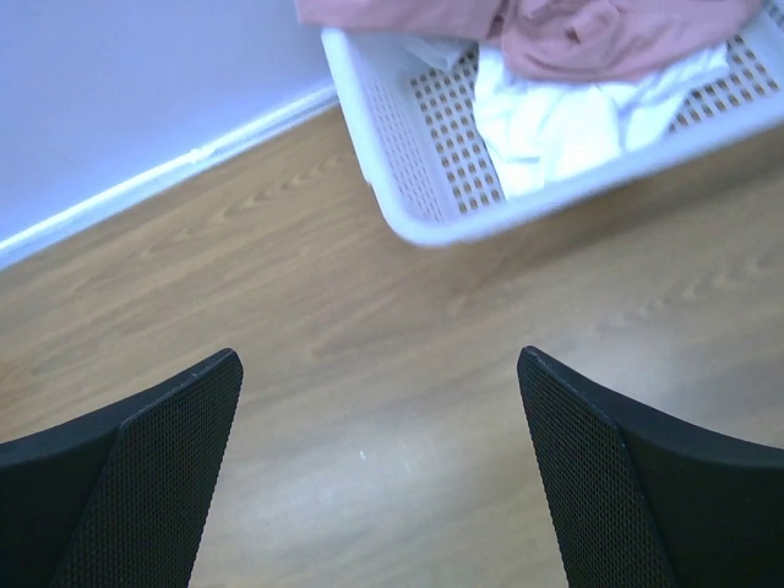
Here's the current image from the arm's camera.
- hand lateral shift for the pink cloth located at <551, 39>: right 12.5 centimeters
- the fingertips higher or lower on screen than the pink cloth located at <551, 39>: lower
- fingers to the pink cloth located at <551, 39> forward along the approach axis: 29.4 centimeters
